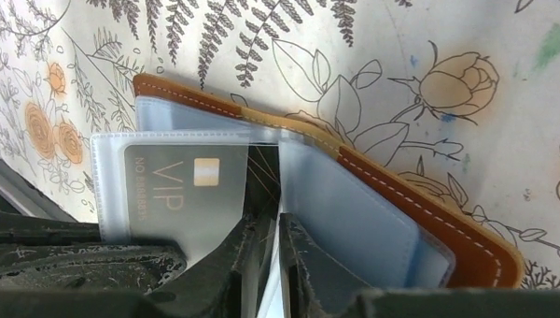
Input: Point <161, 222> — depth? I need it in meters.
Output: Approximately 0.144 meters
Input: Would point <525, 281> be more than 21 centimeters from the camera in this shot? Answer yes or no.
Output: No
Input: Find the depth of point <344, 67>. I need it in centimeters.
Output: Approximately 12.4 centimeters
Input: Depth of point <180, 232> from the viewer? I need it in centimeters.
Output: Approximately 14.8 centimeters
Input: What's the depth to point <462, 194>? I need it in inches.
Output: Approximately 4.5 inches
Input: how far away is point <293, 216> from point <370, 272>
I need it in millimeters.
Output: Approximately 35 millimeters
